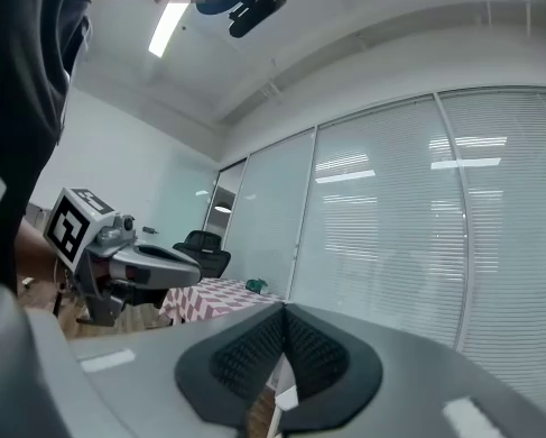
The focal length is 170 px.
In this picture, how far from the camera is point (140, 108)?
2.15 meters
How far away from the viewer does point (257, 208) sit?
1.82 meters
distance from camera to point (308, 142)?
1.59 meters
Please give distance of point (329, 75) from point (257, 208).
1.98 meters
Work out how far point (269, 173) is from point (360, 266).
1.38 meters
